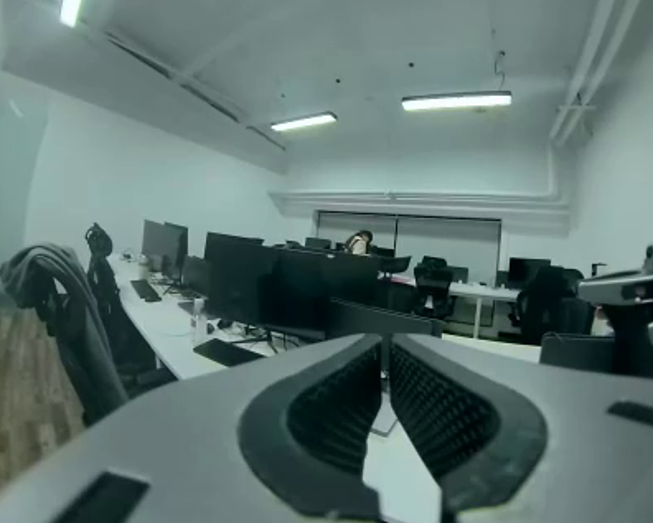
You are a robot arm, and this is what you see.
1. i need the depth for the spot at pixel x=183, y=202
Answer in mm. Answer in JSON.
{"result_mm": 3790}
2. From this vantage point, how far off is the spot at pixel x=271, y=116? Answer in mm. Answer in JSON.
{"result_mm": 4064}
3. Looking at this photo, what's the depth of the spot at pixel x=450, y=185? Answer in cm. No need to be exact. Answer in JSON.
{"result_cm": 337}
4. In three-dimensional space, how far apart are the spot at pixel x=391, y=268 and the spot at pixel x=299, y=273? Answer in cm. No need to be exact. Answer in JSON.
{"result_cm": 105}
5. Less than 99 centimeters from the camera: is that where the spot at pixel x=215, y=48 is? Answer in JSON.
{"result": false}
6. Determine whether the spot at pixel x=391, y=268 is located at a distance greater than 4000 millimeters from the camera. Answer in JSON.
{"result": false}
